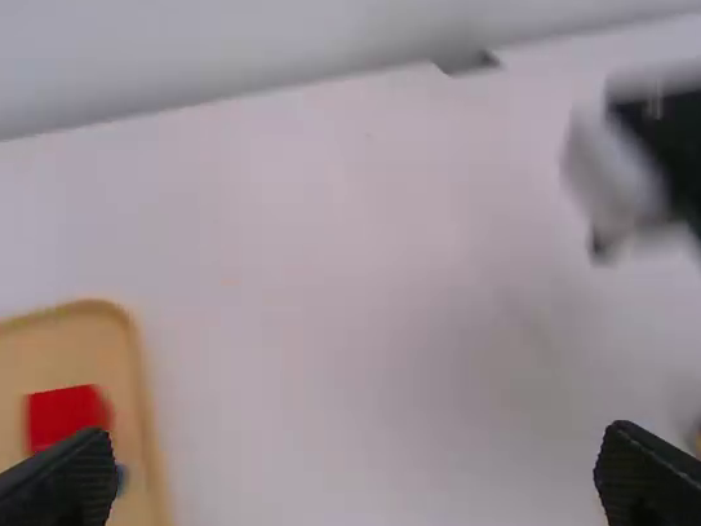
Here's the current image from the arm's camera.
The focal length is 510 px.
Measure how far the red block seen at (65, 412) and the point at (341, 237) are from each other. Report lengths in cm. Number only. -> 19.7
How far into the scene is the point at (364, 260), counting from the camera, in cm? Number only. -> 34.5
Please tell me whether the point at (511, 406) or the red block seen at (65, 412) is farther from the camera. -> point at (511, 406)
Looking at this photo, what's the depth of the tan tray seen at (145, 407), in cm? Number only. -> 27.5
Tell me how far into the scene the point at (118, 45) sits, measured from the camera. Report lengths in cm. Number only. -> 41.5
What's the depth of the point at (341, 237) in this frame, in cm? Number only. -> 35.7
